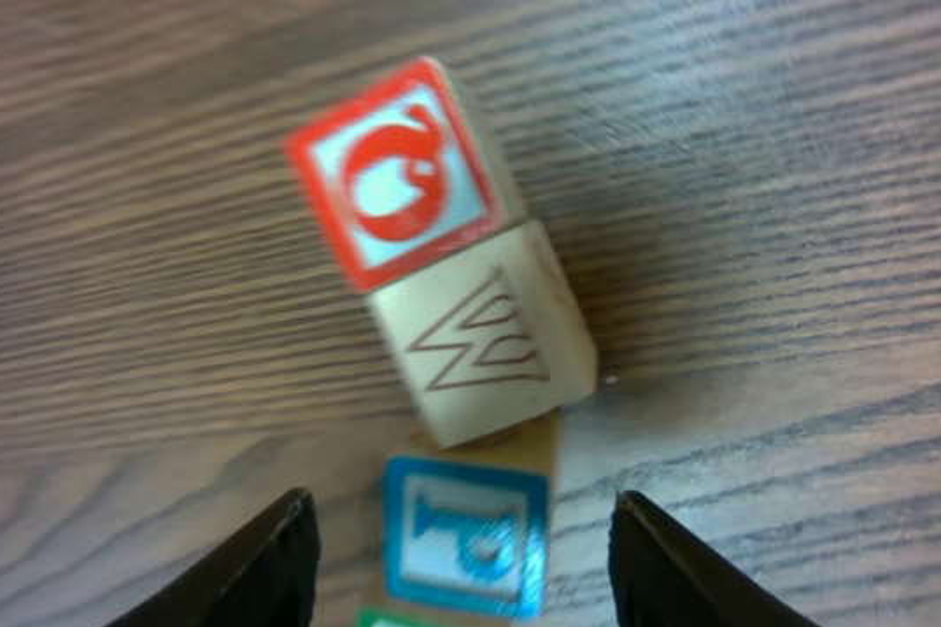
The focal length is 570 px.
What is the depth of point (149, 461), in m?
0.154
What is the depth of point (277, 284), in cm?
13.5
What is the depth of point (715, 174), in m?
0.110
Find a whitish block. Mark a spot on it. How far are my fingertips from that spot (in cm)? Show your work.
Where the fingertips would meet: pixel (459, 521), depth ≈ 9.5 cm
Whitish block: pixel (479, 317), depth ≈ 9.5 cm
Ahead = object depth − fingertip depth = 9.5 − 9.5 = 0.0 cm
Right of the fingertips ≈ 0.3 cm
Down from the fingertips ≈ -3.4 cm
Total distance = √(ahead² + right² + down²) = √(0.0² + 0.3² + (-3.4)²) = 3.4 cm
